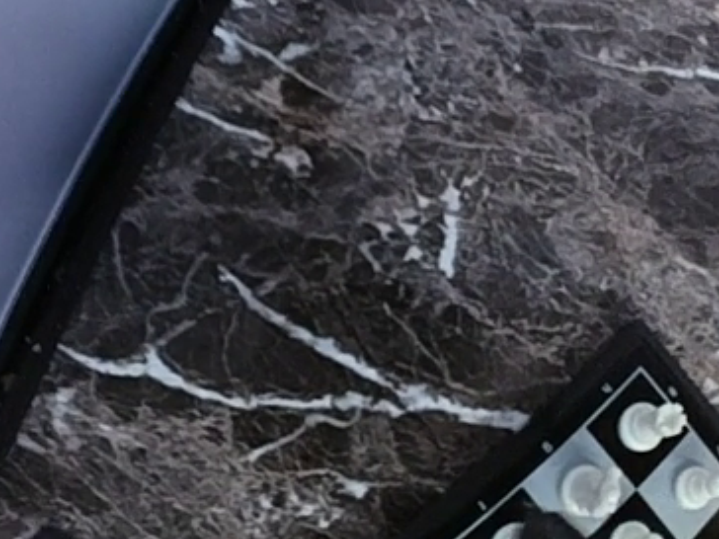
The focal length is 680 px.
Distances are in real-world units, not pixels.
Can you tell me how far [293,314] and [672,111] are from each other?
20.3 cm

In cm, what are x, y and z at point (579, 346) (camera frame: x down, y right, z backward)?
(3.2, 8.8, -26.2)

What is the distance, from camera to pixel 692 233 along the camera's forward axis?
27.9 centimetres

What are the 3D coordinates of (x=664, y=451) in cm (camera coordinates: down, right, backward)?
(6.9, 11.5, -23.3)

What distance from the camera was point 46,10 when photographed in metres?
0.245

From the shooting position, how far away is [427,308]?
0.265 m

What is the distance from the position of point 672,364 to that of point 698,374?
0.088ft

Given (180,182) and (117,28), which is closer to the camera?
(180,182)

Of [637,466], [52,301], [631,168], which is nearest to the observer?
[637,466]

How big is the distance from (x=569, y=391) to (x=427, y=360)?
56mm

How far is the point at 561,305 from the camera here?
267mm

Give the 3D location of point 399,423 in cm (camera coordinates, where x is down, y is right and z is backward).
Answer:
(5.8, 1.6, -25.1)

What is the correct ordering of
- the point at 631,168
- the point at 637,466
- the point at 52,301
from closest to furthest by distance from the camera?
the point at 637,466
the point at 52,301
the point at 631,168

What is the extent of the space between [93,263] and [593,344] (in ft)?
0.676

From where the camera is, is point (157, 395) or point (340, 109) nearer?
point (157, 395)

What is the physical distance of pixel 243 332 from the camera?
259 mm

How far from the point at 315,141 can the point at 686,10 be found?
0.217m

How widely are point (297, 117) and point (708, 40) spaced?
8.74 inches

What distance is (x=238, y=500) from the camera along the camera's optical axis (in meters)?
0.239

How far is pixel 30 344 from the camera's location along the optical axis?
0.255 m

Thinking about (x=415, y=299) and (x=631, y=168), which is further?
(x=631, y=168)

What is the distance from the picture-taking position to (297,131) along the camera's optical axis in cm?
28.7

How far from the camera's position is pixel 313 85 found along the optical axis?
29.4cm
